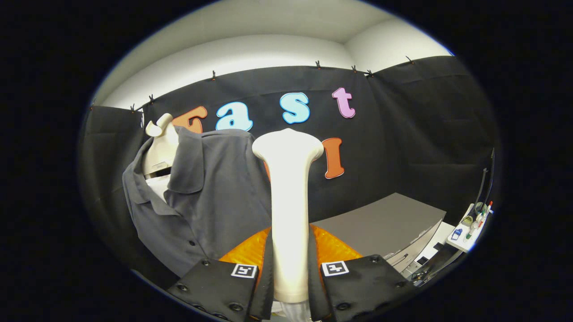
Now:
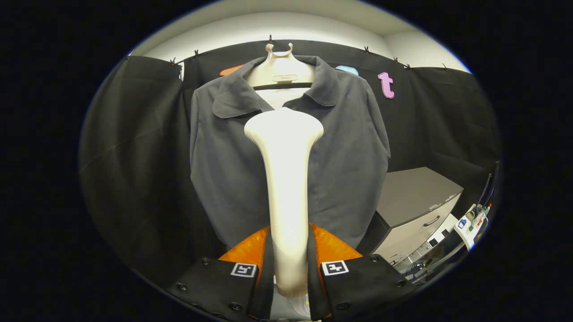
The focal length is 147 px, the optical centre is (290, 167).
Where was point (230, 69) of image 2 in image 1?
[180, 117]
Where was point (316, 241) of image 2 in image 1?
on the gripper
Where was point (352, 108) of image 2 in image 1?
[222, 166]
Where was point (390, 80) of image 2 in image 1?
[348, 96]
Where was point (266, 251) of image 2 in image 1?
on the gripper
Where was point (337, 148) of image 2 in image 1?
[214, 214]
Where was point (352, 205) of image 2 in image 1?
hidden
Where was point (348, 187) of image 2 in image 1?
hidden
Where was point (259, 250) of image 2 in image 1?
on the gripper
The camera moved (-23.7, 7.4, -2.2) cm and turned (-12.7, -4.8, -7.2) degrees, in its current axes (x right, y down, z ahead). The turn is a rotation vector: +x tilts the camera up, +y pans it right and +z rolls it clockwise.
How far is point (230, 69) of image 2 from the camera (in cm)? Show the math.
In image 1: (180, 117)
Lens distortion: too large to triangulate
Estimated depth ≈ 69.1 cm
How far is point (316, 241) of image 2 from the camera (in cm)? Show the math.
In image 1: it moves with the camera, so can't triangulate
Estimated depth ≈ 10.3 cm
